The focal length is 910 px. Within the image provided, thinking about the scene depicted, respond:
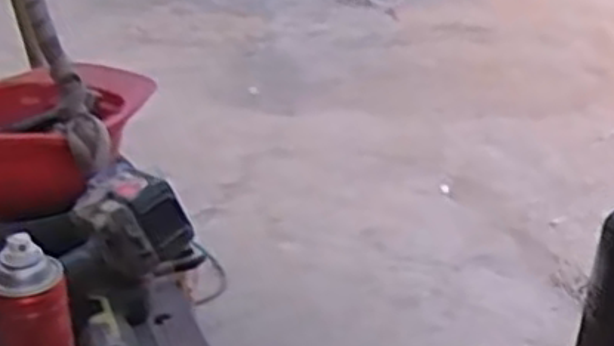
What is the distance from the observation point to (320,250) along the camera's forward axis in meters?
2.749

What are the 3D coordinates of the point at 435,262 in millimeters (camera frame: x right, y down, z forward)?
(385, 268, 2699)

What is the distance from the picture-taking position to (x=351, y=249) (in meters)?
2.766

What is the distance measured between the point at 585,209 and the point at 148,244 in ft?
6.853

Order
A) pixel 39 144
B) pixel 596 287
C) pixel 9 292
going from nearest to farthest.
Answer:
pixel 596 287, pixel 9 292, pixel 39 144

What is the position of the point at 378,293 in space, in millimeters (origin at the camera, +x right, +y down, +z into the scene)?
(195, 332, 2484)

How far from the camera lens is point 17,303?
72.0 centimetres

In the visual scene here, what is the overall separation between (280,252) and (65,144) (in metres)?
1.812

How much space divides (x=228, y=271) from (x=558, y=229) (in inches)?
39.74

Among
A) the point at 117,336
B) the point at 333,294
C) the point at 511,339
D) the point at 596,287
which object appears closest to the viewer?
the point at 596,287

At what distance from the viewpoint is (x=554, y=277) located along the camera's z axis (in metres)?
2.600

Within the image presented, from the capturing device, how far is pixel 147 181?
0.895 meters

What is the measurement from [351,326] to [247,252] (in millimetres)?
527

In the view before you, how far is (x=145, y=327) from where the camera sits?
0.923 meters

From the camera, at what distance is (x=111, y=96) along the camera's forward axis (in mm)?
1136

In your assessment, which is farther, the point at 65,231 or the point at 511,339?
the point at 511,339

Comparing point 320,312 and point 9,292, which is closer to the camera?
point 9,292

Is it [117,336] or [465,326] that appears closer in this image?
[117,336]

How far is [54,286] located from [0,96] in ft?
1.536

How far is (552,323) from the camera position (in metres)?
2.252

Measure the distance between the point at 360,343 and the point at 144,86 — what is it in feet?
4.294

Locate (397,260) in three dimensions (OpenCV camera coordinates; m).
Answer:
(0.267, 0.261, 2.674)

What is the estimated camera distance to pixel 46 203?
1046 millimetres
